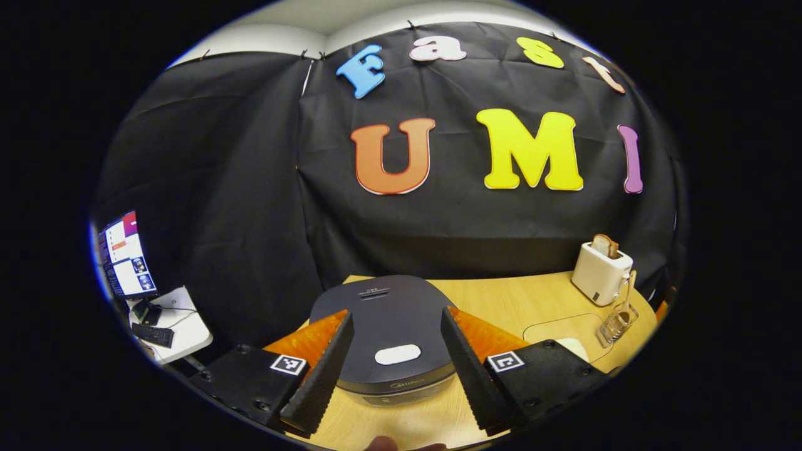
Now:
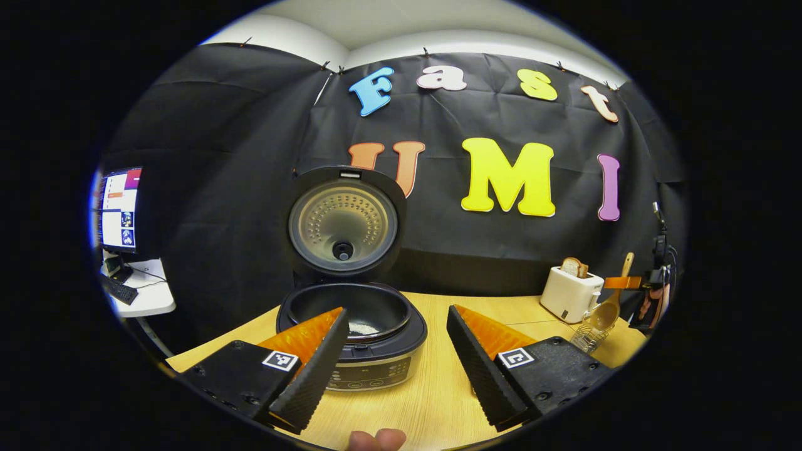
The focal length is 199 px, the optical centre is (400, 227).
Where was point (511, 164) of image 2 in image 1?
[533, 135]
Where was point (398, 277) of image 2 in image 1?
[426, 266]
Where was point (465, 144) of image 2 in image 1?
[479, 116]
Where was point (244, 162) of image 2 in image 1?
[241, 171]
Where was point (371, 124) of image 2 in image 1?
[370, 106]
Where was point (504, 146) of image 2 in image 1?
[522, 116]
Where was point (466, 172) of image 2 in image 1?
[485, 147]
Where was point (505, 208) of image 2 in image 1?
[532, 183]
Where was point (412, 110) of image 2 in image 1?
[412, 85]
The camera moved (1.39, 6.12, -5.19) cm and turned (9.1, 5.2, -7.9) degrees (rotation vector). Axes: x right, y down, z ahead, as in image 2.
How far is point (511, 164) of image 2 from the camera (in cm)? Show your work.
Same point in image 1: (533, 135)
Lens distortion: too large to triangulate
Depth by eye ≈ 57.5 cm
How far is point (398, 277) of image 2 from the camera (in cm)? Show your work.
Same point in image 1: (426, 266)
Lens distortion: too large to triangulate
Depth by eye ≈ 72.0 cm
